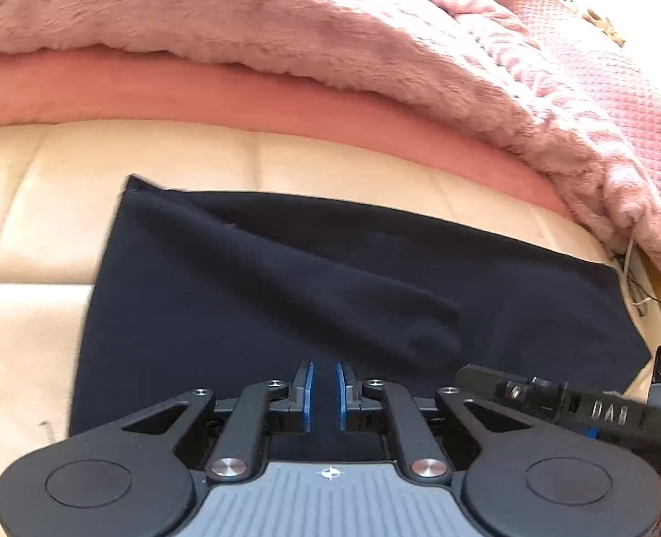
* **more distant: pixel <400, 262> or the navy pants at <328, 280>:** Pixel <400, 262>
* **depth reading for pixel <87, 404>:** 12.9 centimetres
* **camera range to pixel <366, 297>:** 22.0 centimetres
